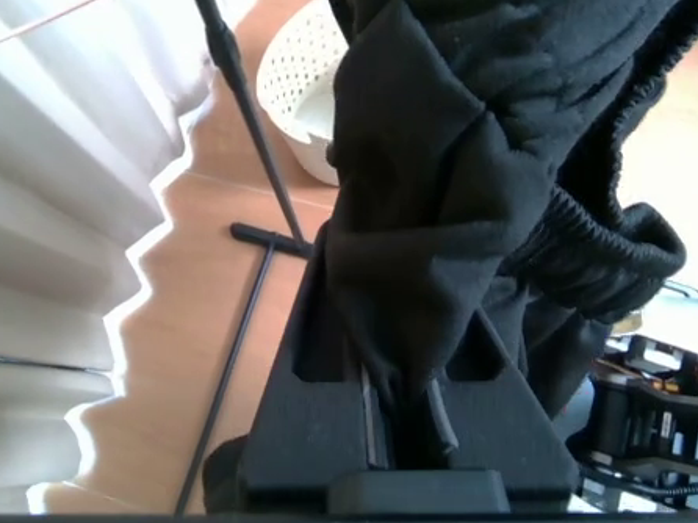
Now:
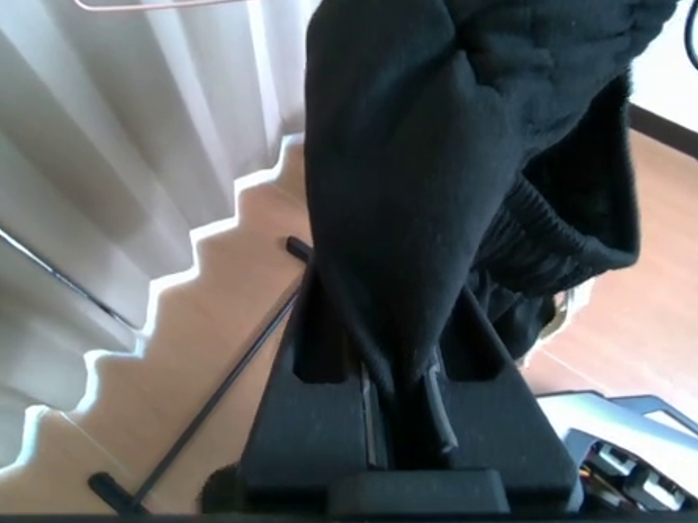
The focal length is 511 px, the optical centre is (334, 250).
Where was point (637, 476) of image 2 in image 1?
[636, 348]
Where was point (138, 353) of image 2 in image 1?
[119, 392]
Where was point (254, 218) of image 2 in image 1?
[186, 215]
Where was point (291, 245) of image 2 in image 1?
[237, 231]
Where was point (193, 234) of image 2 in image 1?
[129, 253]
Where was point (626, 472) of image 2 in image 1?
[625, 347]
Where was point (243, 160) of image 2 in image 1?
[151, 162]
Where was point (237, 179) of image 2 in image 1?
[151, 182]
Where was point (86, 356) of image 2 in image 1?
[68, 416]
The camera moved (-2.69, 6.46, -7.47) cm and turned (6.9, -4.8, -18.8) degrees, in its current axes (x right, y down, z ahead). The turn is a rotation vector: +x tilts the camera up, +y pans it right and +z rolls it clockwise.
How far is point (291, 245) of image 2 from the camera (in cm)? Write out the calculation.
Same point in image 1: (237, 231)
Lens distortion: small
With the camera's turn undone = (237, 231) rotated by (-6.9, 4.8, 18.8) degrees = (281, 268)
Parallax in y = 268 - 245 = 23 px
Pixels from centre = 268 - 250 = 18 px
Depth = (focal length × move down - pixels from centre × move ahead) / parallax = (511 × 6.46 - 18 × (-7.47)) / 23 = (3301.06 - (-134.46)) / 23 = 3435.52 / 23 = 149.4 cm
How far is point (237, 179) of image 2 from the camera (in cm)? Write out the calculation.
Same point in image 1: (151, 182)
Lens distortion: small
With the camera's turn undone = (151, 182) rotated by (-6.9, 4.8, 18.8) degrees = (220, 198)
Parallax in y = 198 - 179 = 19 px
Pixels from centre = 198 - 250 = -52 px
Depth = (focal length × move down - pixels from centre × move ahead) / parallax = (511 × 6.46 - (-52) × (-7.47)) / 19 = (3301.06 - 388.44) / 19 = 2912.62 / 19 = 153.3 cm
